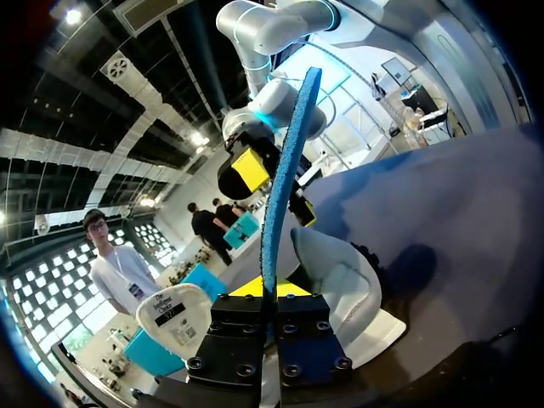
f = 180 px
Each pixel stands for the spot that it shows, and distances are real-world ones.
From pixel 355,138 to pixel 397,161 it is 3.41 meters.
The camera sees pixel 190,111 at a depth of 4.89 meters.
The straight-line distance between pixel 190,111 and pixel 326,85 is 4.97 meters.
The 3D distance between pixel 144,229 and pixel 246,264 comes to 7.80 meters.
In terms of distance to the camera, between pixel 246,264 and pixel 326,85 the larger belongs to pixel 326,85.
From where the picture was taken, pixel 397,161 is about 0.32 meters away.
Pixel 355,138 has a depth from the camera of 3.13 meters.
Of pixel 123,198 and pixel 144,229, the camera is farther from pixel 144,229.
